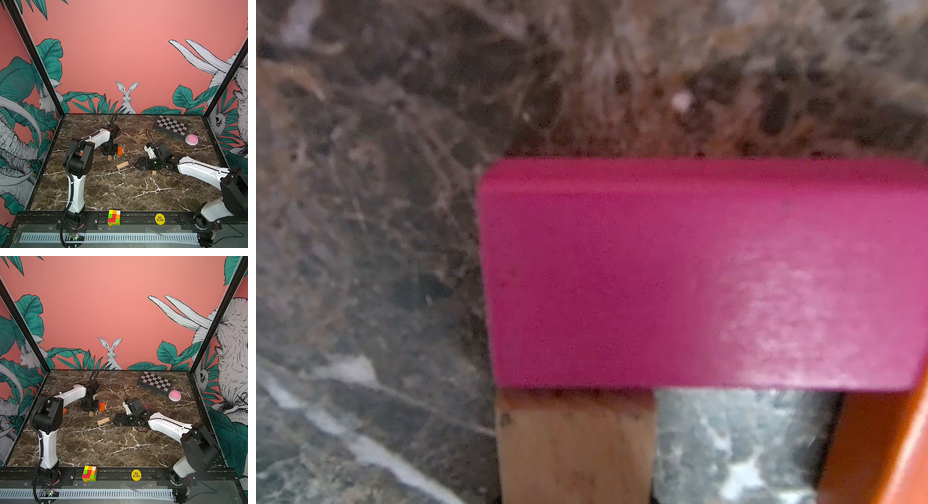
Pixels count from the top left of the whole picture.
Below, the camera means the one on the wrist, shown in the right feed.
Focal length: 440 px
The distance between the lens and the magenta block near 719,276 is 58mm.
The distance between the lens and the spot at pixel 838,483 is 81mm.
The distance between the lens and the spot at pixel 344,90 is 63mm.
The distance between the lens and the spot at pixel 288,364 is 80mm.
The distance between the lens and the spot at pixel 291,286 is 74mm.
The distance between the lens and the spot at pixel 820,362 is 62mm.
